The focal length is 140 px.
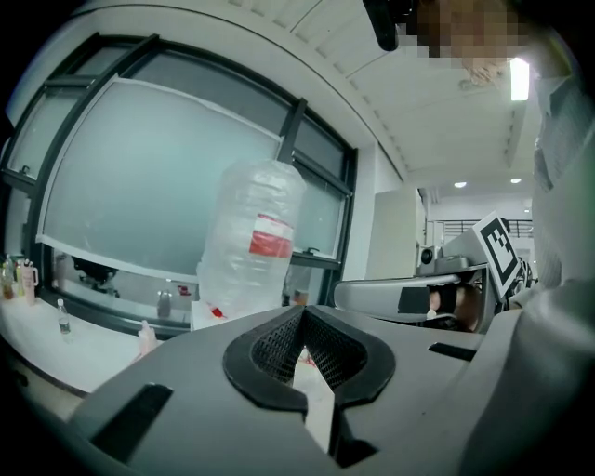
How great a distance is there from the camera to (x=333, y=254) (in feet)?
4.667

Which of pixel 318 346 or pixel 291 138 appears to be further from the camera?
pixel 291 138

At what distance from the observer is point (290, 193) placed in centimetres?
38.1

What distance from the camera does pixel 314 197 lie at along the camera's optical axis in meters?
1.277

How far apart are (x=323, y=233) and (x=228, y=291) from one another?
113.1 centimetres

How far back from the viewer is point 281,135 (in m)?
1.067

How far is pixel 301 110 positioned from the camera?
1050mm

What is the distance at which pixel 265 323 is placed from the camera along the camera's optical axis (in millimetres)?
76

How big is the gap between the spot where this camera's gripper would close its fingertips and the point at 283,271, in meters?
0.302

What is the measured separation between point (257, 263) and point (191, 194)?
753 mm

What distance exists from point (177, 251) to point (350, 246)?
56.45 inches

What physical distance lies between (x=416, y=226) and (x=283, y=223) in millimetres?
1119

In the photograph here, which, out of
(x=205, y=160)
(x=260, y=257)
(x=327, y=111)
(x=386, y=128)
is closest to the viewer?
(x=260, y=257)

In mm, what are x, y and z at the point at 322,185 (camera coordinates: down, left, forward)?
(-499, -217, 1326)

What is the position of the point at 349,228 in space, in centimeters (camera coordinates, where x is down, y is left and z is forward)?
(-8.3, -51.8, 143.6)

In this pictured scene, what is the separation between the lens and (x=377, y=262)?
1.121 metres

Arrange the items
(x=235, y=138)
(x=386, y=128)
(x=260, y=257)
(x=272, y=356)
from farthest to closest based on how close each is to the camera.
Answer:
(x=386, y=128) > (x=235, y=138) > (x=260, y=257) > (x=272, y=356)

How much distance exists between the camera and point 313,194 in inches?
49.89

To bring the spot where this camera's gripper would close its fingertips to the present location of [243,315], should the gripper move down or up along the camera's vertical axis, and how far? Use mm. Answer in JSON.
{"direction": "down", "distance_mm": 159}

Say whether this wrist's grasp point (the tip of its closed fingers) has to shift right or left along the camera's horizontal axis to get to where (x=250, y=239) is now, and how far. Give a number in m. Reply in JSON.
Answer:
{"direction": "left", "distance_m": 0.124}

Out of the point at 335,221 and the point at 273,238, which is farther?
the point at 335,221

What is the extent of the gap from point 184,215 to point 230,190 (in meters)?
0.647

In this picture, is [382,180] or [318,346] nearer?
[318,346]

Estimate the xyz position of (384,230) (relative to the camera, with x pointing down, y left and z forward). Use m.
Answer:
(-0.053, -0.747, 1.135)

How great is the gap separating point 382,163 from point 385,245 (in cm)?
108.3

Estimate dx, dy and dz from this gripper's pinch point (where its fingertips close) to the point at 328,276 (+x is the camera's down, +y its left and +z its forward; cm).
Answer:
(38.7, -30.1, 135.9)

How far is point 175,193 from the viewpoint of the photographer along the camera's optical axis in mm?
658
